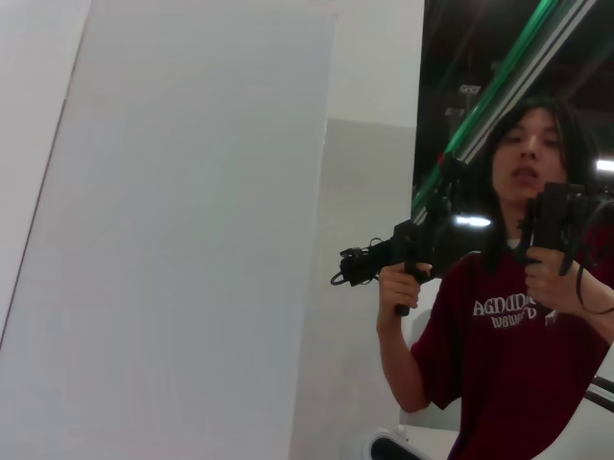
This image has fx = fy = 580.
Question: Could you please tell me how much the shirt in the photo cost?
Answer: The photo can't show its price.

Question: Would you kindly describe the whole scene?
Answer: A person with long dark hair stands at the right, holding up a black handheld device with wires in each hand. Large pale panels fill the left and middle of the view. Behind the person is a dark area with bright lights and a slanted green strip.

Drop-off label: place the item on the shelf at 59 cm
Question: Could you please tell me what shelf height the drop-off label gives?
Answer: 59 cm

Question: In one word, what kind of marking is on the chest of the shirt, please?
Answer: Lettering

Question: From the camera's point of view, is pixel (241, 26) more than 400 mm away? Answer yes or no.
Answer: Yes.

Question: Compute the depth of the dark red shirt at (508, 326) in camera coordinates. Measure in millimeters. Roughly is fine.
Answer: Roughly 1036 mm from the viewpoint.

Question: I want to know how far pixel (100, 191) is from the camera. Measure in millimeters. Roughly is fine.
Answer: Roughly 811 mm.

